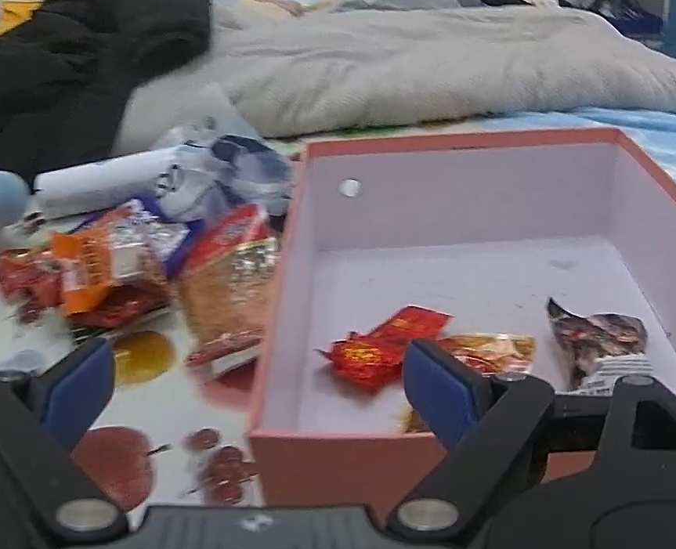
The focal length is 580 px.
Is the gap between the camera and the dark packet at (599, 340) smaller than 0.1 m?
=> No
Is the gap between the camera and the spot at (112, 17) smaller than 1.3 m?
=> Yes
Is the gap between the camera and the yellow-red packet at (493, 352) smaller than 0.2 m?
=> No
Is the gap between the camera and the red packet at (388, 348) smaller than 0.2 m?
=> No
Is the gap between the camera and the spot at (23, 245) smaller than 0.86 m?
=> Yes
